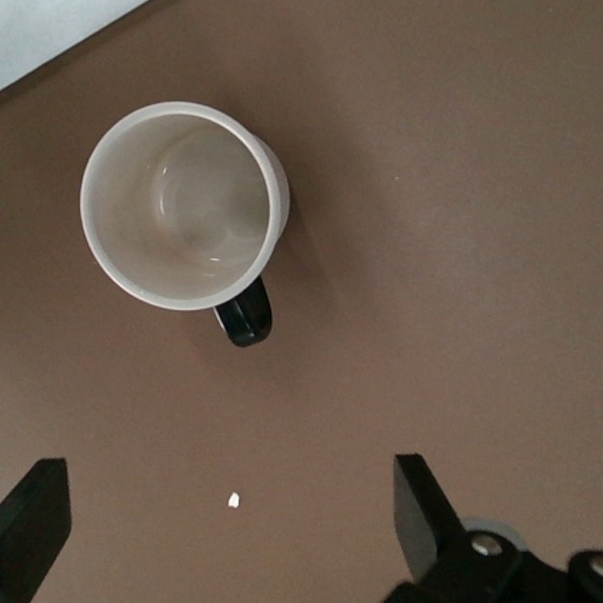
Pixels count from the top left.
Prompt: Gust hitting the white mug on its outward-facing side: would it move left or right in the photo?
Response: right

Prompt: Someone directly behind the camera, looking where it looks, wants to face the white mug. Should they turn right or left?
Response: left

